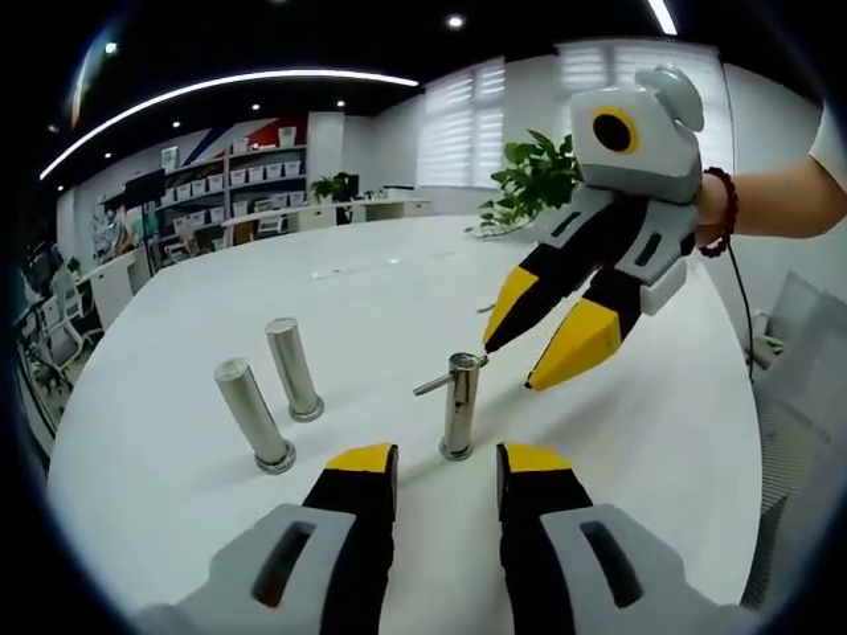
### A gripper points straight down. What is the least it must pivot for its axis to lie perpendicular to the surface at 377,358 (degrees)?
0

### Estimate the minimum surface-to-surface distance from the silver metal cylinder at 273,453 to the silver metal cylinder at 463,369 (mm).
82

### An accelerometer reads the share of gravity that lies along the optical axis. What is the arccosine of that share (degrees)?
64

